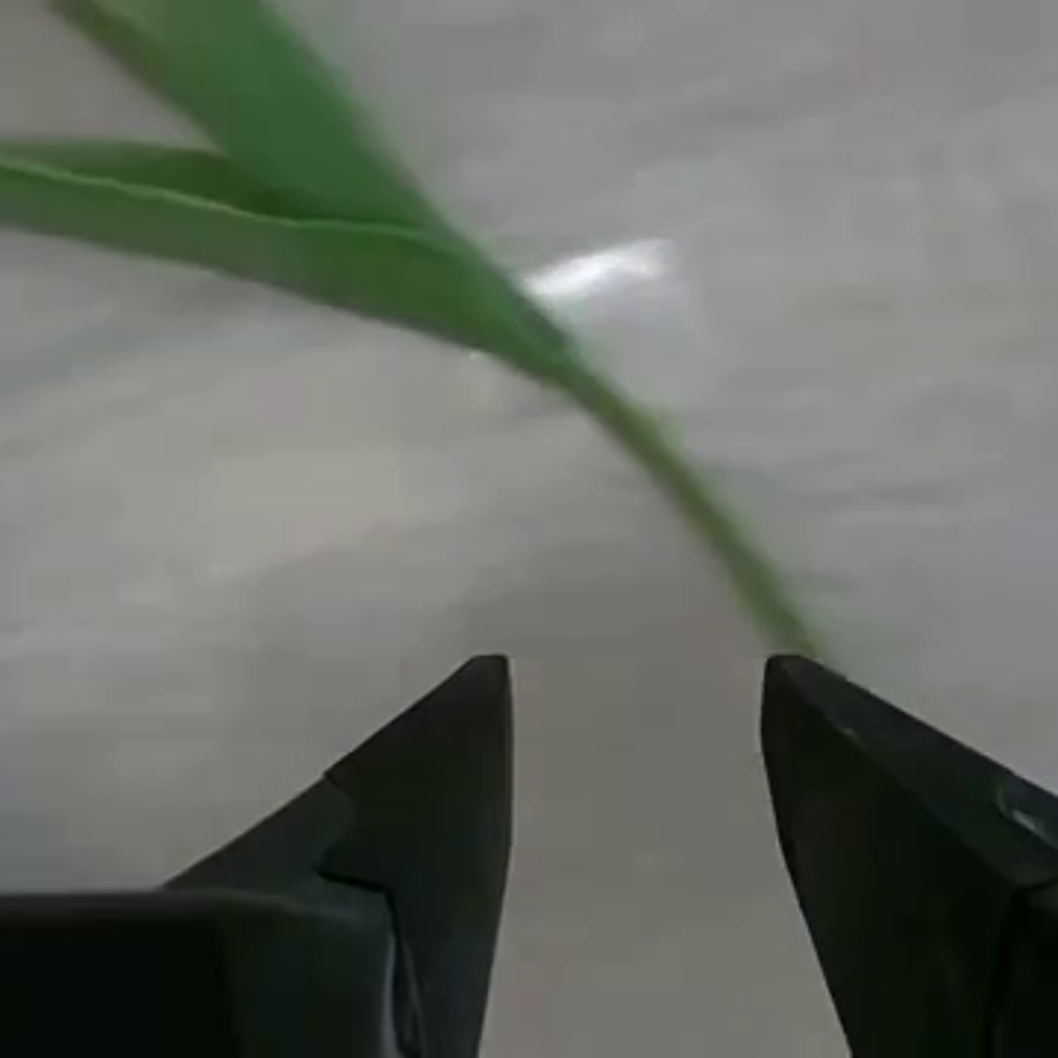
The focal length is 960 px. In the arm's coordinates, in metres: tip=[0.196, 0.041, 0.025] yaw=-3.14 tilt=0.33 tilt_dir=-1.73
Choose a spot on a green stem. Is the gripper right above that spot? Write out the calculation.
Green stem: pixel (630, 424)
Where the gripper would land: (602, 656)
Error right in the image ≈ 0.004 m
Error up in the image ≈ 0.036 m
Image right, in the arm's axes = (cos(yaw), sin(yaw)) = (cos(-3.14), sin(-3.14)) = (-1.000, -0.002)
Image up, in the arm's axes = (-sin(yaw), cos(yaw)) = (0.002, -1.000)
Move = error right * image right + error up * image up = 0.004 * (-1.000, -0.002) + 0.036 * (0.002, -1.000) = (-0.004, -0.036) m
New position = tip + move = (0.196, 0.041) + (-0.004, -0.036) = (0.192, 0.005) m
Length of the move = sqrt((-0.004)^2 + (-0.036)^2) = 0.036 m
Lined up (within 0.02 m)? 0.036 >= 0.02, so no
